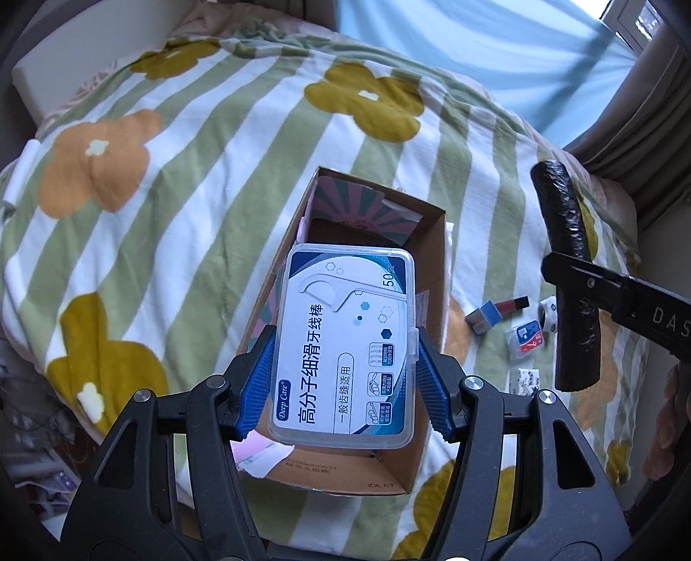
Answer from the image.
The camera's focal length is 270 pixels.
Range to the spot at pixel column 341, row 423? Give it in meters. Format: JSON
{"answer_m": 0.089}

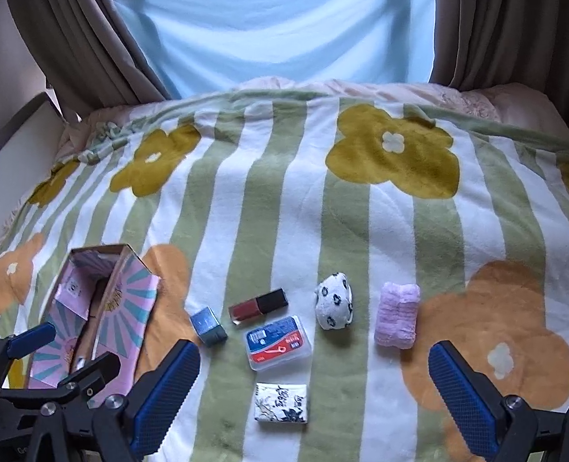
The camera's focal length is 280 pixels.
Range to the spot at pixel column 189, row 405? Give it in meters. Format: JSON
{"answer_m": 0.301}

